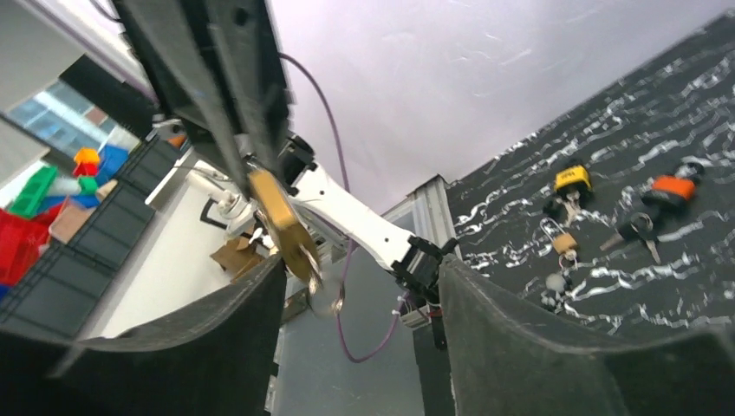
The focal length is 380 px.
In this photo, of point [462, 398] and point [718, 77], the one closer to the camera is point [462, 398].
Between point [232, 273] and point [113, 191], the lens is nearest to point [113, 191].
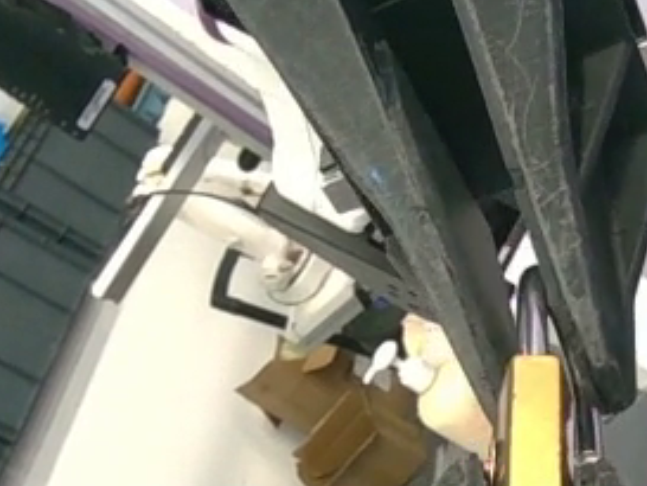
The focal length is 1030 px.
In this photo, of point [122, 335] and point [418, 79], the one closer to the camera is point [418, 79].
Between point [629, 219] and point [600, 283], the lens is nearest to point [600, 283].
